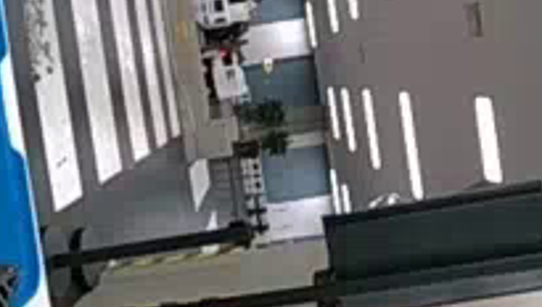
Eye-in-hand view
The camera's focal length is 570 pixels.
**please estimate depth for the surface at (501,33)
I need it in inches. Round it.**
It's 160 in away.

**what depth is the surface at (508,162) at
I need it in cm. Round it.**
That's 426 cm.

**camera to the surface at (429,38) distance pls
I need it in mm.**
Close to 5516 mm.

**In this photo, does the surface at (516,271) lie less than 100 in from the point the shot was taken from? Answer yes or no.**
yes

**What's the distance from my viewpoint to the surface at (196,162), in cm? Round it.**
About 761 cm from the camera.

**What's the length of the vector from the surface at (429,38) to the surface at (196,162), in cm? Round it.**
My estimate is 348 cm.

